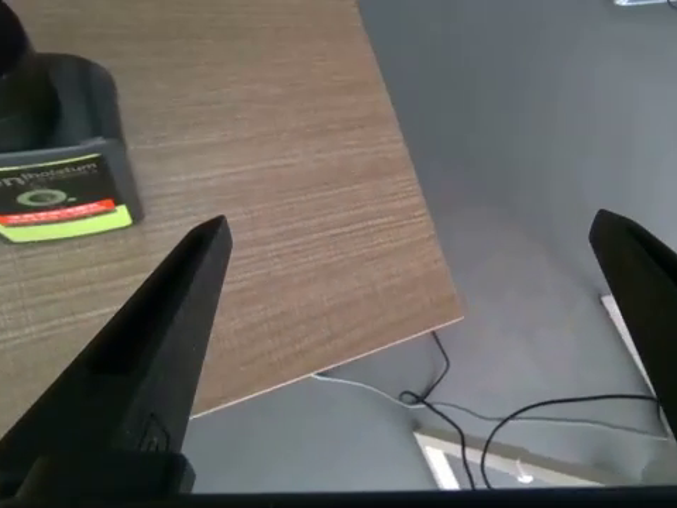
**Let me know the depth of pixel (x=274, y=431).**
About 95.1 centimetres.

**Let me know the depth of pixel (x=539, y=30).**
About 152.1 centimetres.

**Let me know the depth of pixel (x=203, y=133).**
About 28.0 centimetres.

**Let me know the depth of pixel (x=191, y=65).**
About 28.7 centimetres.

